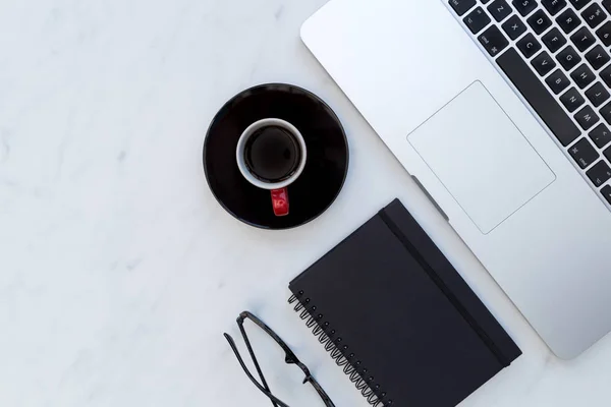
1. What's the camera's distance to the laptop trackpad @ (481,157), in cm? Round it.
The camera is 76 cm from the laptop trackpad @ (481,157).
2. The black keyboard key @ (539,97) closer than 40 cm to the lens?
no
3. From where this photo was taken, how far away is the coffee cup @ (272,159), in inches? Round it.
Its depth is about 30 in.
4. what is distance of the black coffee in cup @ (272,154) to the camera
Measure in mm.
768 mm, roughly.
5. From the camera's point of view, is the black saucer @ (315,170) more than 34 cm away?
yes
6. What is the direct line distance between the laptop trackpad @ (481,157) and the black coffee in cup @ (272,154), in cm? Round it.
17 cm or so.
